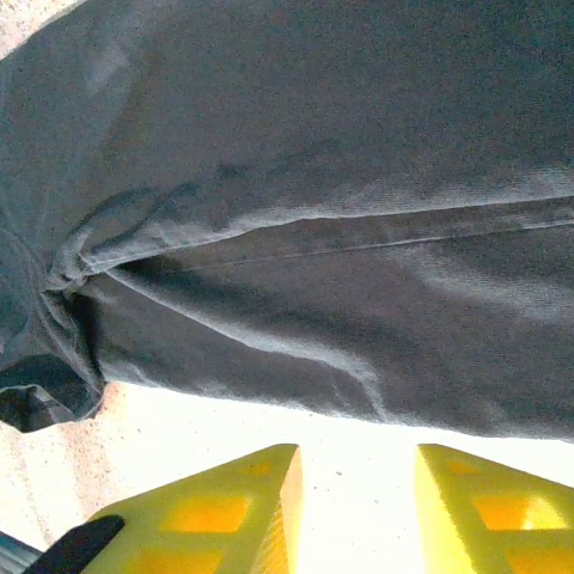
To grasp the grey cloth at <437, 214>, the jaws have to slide right.
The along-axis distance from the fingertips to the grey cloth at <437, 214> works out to 11.1 centimeters.
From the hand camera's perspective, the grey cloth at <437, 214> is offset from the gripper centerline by 1.8 centimeters up.
